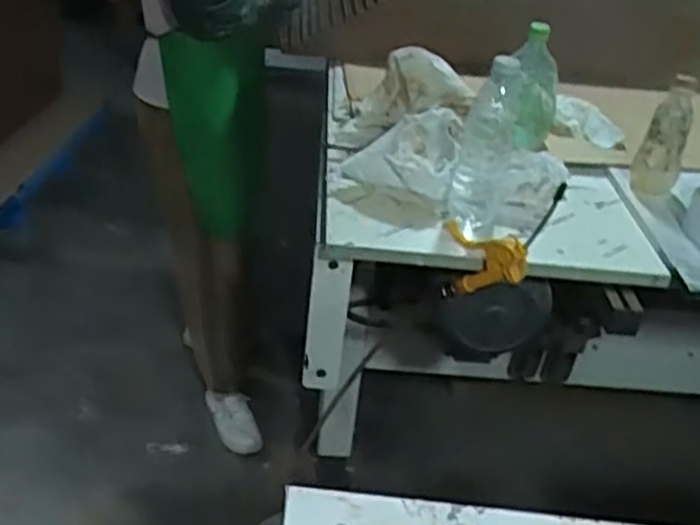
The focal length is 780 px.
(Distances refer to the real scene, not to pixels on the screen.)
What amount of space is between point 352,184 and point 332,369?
0.260 metres

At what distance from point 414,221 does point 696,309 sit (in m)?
0.759

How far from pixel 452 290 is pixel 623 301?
234 mm

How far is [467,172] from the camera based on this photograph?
41.53 inches

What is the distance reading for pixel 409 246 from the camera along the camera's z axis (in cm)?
98.9

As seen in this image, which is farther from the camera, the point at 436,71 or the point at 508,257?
the point at 436,71

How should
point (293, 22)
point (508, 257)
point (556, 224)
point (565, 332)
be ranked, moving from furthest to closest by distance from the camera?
point (293, 22) → point (565, 332) → point (556, 224) → point (508, 257)

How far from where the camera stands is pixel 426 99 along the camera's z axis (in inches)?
48.37

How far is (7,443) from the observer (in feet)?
5.472

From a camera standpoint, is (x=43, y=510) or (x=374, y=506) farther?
(x=43, y=510)

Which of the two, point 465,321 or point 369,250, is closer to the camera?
point 369,250

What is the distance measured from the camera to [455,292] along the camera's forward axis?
1029 mm

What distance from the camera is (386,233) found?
39.13 inches

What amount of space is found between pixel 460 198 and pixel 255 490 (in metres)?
0.939

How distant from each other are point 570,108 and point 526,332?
464 millimetres

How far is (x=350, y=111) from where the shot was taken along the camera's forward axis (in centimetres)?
132.1

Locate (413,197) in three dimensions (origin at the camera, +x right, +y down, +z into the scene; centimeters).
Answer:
(8.5, -8.8, 106.9)

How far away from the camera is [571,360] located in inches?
62.04

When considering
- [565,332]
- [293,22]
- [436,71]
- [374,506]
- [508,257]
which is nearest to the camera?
[374,506]

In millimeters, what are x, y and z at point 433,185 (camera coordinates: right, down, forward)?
(113, -104, 1068)

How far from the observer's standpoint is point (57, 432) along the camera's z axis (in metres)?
1.762

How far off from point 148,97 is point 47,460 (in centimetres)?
82.0

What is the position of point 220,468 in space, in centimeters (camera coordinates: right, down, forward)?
(-29.8, 47.2, 179.1)
